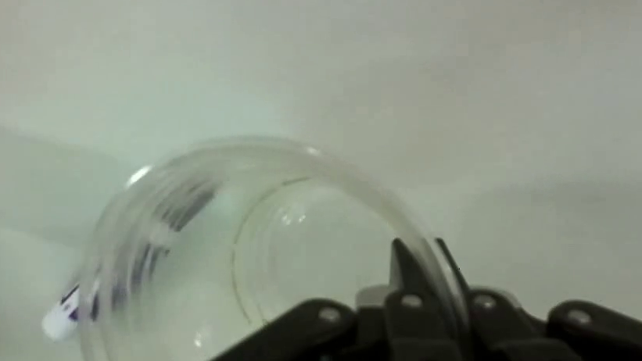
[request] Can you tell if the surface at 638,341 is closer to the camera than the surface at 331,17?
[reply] yep
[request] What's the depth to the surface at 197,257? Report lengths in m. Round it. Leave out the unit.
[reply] 0.25
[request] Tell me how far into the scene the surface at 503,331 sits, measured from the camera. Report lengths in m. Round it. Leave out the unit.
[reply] 0.11
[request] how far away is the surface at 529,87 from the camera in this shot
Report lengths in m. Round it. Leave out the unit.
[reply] 0.24
